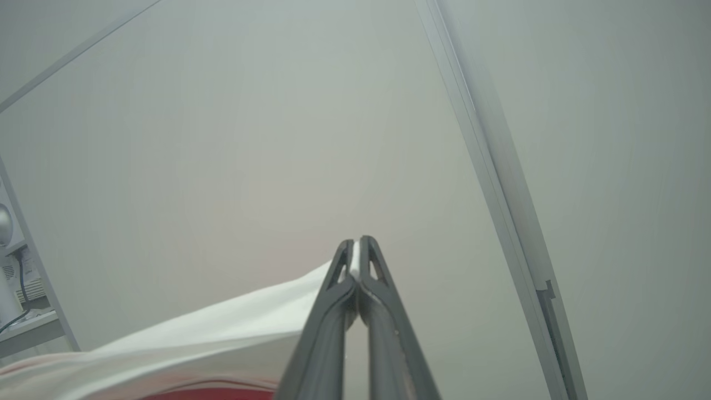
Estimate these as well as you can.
Along the camera's viewing axis, the spot at pixel (210, 181) is 0.480 m out.
The spot at pixel (52, 248) is farther from the camera than the spot at pixel (527, 274) by 0.071 m.
Relative to the camera, the spot at pixel (83, 196) sits at a depth of 0.512 m.
